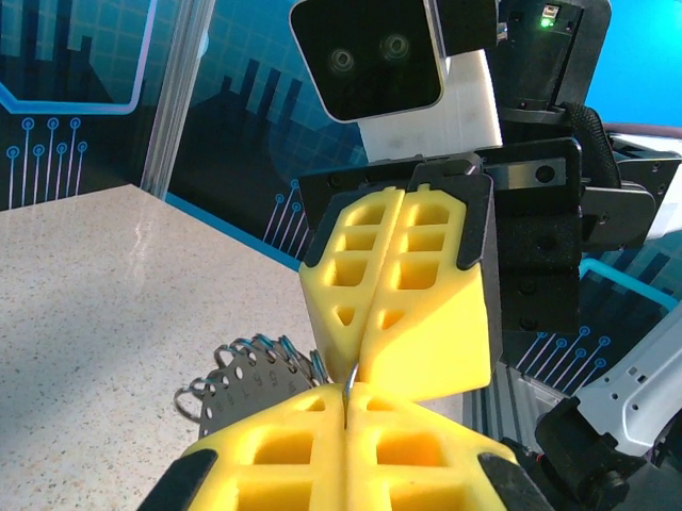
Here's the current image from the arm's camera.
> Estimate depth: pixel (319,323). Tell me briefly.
I'd estimate 10.7 cm.
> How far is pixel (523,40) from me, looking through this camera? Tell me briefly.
The depth is 18.0 cm.
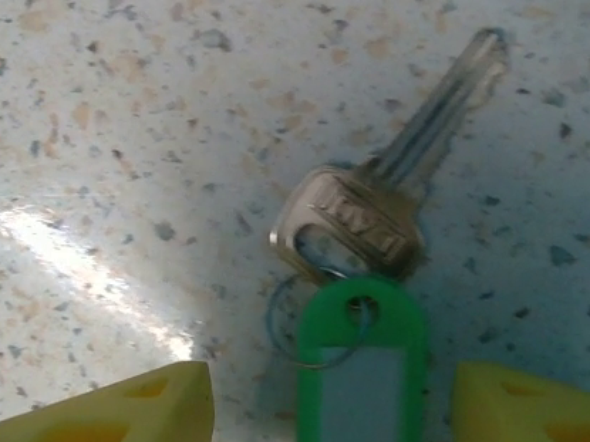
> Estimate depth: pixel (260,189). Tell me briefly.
I'd estimate 10.1 cm.
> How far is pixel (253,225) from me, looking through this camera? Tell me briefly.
The depth is 10.3 cm.
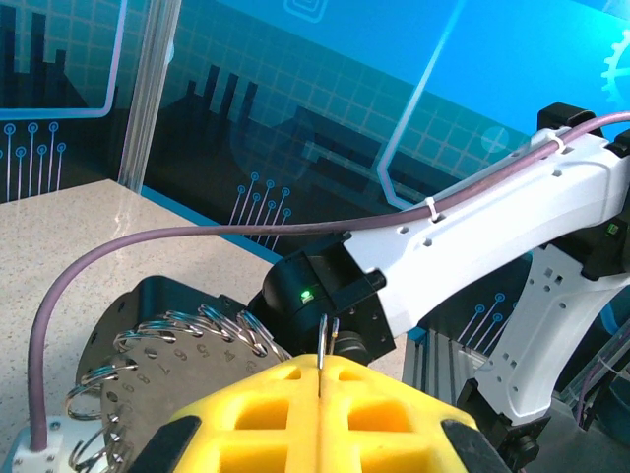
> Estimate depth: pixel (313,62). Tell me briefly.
I'd estimate 69.2 cm.
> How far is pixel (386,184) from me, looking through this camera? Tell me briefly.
The depth is 72.3 cm.
